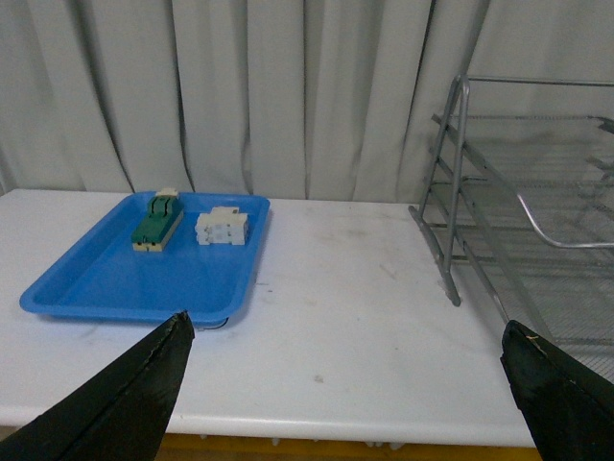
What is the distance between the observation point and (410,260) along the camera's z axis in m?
0.584

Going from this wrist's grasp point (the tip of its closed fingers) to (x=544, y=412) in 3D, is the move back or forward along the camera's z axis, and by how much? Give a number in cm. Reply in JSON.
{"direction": "back", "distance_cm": 1.8}

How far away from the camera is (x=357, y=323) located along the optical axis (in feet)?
1.541

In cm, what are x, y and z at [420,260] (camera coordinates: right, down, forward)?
(17.4, 3.7, 58.4)

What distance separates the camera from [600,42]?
566 mm

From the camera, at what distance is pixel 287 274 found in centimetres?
54.9

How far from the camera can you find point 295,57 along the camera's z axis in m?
0.592

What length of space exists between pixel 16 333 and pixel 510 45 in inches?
30.21

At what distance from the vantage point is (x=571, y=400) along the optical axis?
0.076 metres

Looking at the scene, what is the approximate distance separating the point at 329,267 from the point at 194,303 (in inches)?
7.76

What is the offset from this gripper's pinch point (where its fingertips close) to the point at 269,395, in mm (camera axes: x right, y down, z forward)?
(-47, 137, 279)

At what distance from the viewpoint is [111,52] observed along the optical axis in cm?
61.2

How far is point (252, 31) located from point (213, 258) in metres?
0.348

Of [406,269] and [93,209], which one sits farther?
[93,209]

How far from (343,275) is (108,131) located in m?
0.507

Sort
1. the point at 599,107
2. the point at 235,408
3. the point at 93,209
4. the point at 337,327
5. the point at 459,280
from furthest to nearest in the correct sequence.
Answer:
the point at 93,209 > the point at 599,107 > the point at 459,280 > the point at 337,327 > the point at 235,408

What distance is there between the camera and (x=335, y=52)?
1.914 ft

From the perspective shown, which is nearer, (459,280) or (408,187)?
(459,280)

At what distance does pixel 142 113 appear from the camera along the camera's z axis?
2.185ft

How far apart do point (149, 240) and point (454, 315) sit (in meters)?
0.447

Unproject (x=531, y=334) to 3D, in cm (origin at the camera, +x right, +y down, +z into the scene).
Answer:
(5.4, 2.3, 9.0)

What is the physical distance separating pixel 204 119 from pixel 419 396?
1.776 feet

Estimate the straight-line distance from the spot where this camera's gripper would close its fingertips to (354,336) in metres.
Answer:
0.365

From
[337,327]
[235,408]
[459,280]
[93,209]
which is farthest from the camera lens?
[93,209]

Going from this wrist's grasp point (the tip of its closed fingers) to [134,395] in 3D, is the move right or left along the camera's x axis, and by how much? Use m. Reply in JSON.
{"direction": "left", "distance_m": 0.042}

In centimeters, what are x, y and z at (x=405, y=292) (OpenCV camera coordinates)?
(13.4, 7.6, 52.1)
